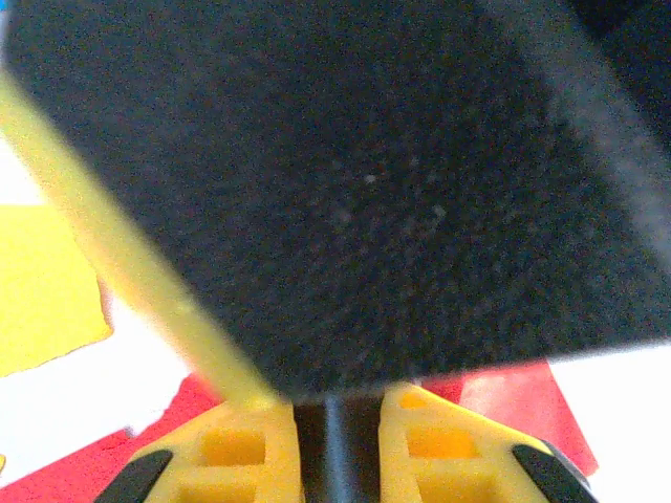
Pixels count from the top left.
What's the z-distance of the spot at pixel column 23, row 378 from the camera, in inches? 5.7 in, roughly.
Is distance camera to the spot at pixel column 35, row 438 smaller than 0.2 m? yes
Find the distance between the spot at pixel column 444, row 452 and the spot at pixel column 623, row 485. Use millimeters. Roughly 131 mm.
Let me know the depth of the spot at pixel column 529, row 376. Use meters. The spot at pixel column 529, row 376 sits about 0.159 m away.
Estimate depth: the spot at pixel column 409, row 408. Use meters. 0.079 m, roughly.
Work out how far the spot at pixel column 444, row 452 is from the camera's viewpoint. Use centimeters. About 7.2 cm.
